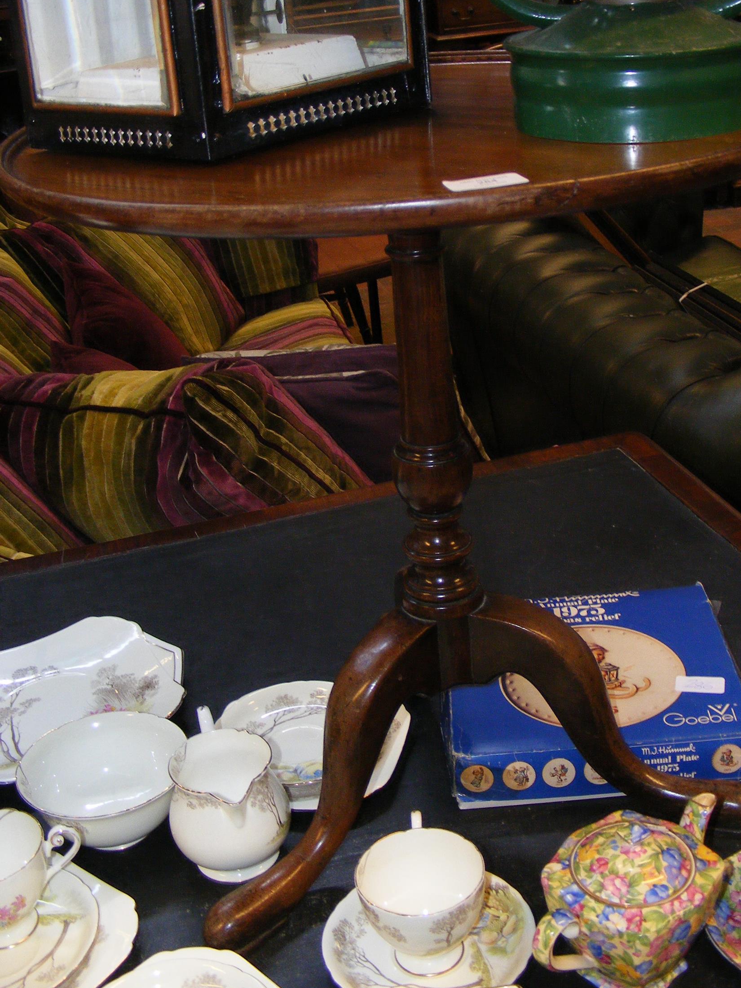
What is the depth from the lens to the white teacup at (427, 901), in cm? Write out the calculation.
Edge pixels: (419, 827), (419, 974)
True size parallel to the image plane: about 10.1 cm
Apparent size = 974 - 827 = 147 px
Focal length: about 1100 px
Depth = focal length * true size / apparent size = 1100 * 10.1 / 147 = 75.6 cm
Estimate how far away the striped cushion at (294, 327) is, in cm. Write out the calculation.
Edge pixels: (221, 349), (351, 337)
True size parallel to the image plane: about 27.8 cm
Apparent size = sqrt((351 - 221)^2 + (349 - 337)^2) = 131 px
Depth = focal length * true size / apparent size = 1100 * 27.8 / 131 = 233.4 cm
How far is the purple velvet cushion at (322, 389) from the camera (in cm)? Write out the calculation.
Edge pixels: (217, 365), (396, 365)
True size parallel to the image plane: about 25.9 cm
Apparent size = 396 - 217 = 179 px
Depth = focal length * true size / apparent size = 1100 * 25.9 / 179 = 159.2 cm
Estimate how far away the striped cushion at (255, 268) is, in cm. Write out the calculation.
Edge pixels: (208, 253), (317, 253)
True size parallel to the image plane: about 25.1 cm
Apparent size = 317 - 208 = 109 px
Depth = focal length * true size / apparent size = 1100 * 25.1 / 109 = 253.3 cm
